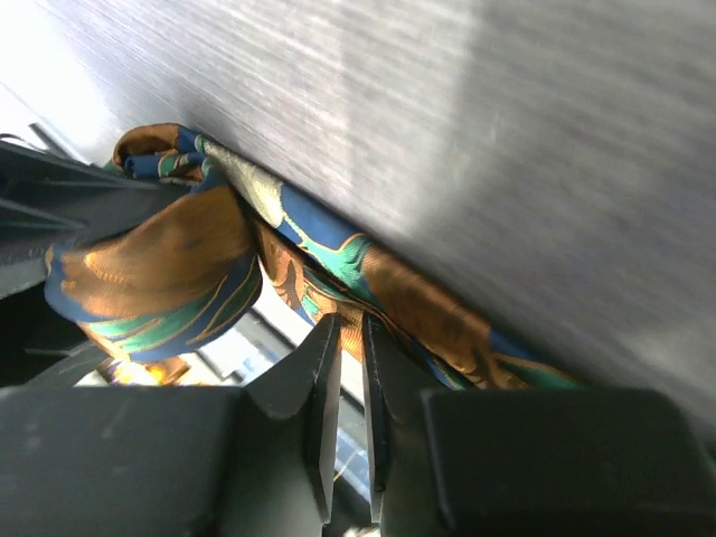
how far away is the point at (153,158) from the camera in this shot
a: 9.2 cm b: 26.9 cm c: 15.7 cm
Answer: c
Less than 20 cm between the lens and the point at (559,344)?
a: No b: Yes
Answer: b
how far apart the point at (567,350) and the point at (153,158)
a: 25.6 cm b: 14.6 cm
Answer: b
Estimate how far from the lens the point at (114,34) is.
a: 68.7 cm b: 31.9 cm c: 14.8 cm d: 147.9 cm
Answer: c
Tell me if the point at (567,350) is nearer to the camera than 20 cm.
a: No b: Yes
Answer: b
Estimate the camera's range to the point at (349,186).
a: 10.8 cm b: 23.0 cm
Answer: a
